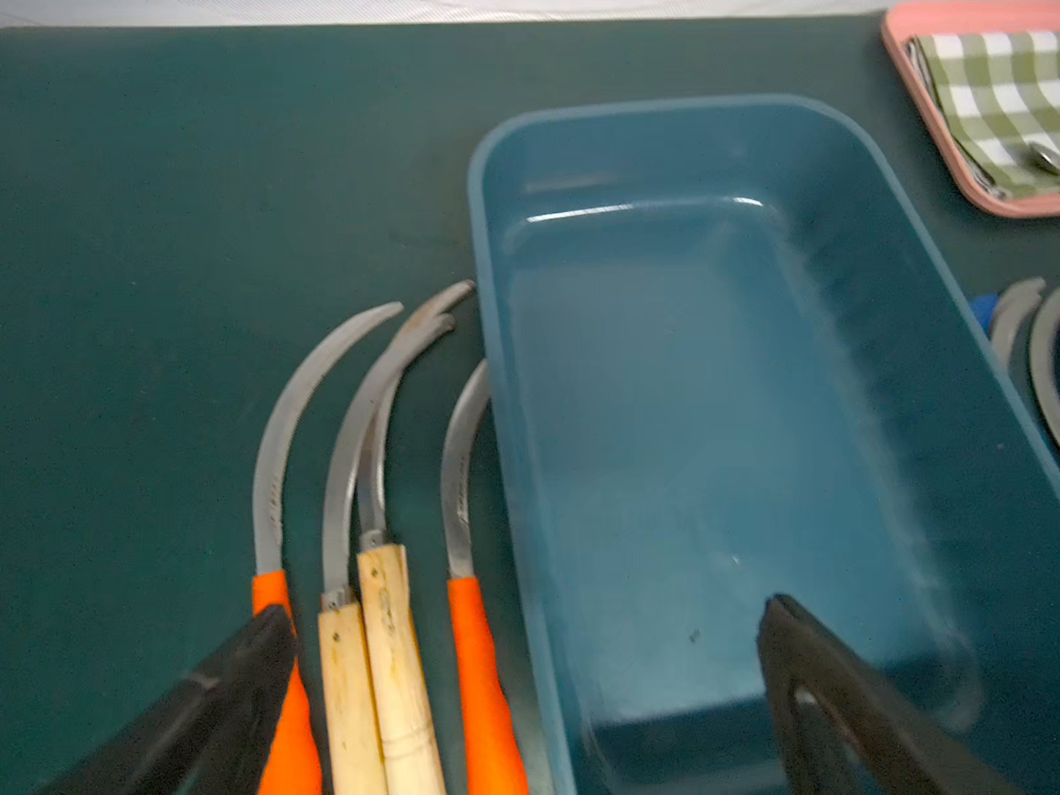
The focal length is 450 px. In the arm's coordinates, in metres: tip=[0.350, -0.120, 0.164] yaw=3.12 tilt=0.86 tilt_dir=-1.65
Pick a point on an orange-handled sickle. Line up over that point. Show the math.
Orange-handled sickle: pixel (483, 660)
Going straight down, the gripper lands at: (495, 606)
Error right in the image ≈ -0.006 m
Error up in the image ≈ -0.023 m
Image right, in the arm's axes = (cos(yaw), sin(yaw)) = (cos(3.12), sin(3.12)) = (-1.000, 0.022)
Image up, in the arm's axes = (-sin(yaw), cos(yaw)) = (-0.022, -1.000)
Move = error right × image right + error up × image up = -0.006 × (-1.000, 0.022) + (-0.023) × (-0.022, -1.000) = (0.007, 0.023) m
Target = tip + move = (0.350, -0.120) + (0.007, 0.023) = (0.357, -0.097) m
Distance to move = √(0.007² + 0.023²) = 0.024 m
Lined up to begin with (within 0.02 m)? 0.024 ≥ 0.02, so no
